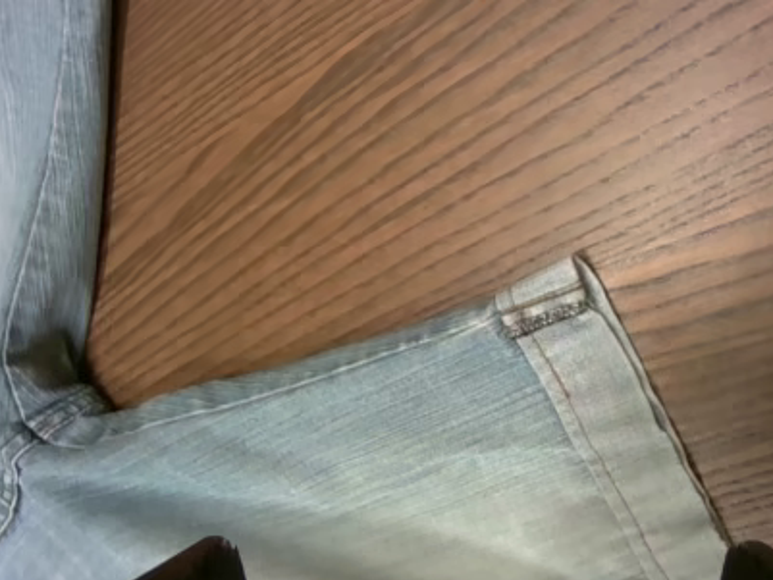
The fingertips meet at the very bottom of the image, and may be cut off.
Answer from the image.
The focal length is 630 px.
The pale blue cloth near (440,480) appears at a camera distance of 0.274 m.
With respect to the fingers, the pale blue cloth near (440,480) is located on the left.
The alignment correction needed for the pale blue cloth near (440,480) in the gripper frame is 0.018 m to the left and 0.097 m down.
